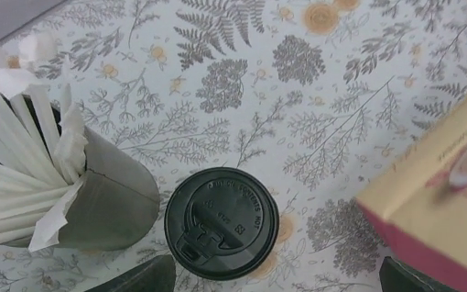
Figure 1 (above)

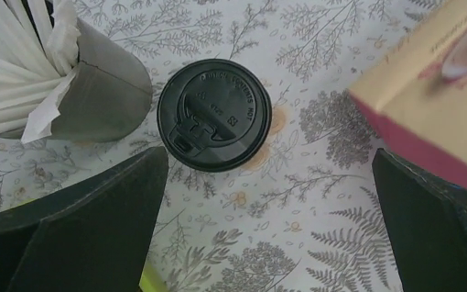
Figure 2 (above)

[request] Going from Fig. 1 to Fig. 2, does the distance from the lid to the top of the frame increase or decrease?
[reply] Decrease
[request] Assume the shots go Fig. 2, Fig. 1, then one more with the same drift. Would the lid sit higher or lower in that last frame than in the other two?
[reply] Lower
